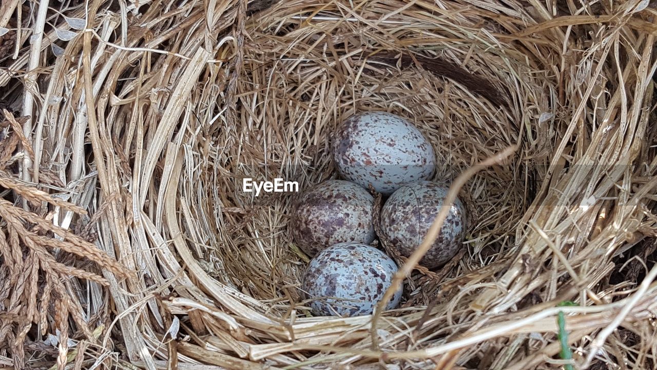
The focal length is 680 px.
Q1. How wide is the pale blue egg near (349, 280) from the gripper's point of view? A rough figure will do.
A1. 0.02 m.

Q2. what is distance between the speckled egg near (381, 152) and the pale blue egg near (349, 280)
A rough figure will do.
A2. 0.03 m.

Q3. What's the camera depth reading for the pale blue egg near (349, 280)? A rough figure will do.
A3. 0.13 m.

Q4. Does the speckled egg near (381, 152) measure less than 0.037 m from side to side?
A4. Yes.

